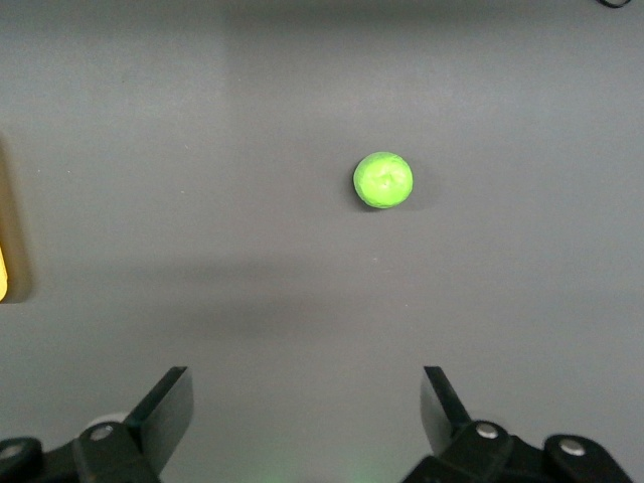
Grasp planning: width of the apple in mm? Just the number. 75
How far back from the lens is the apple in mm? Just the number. 475
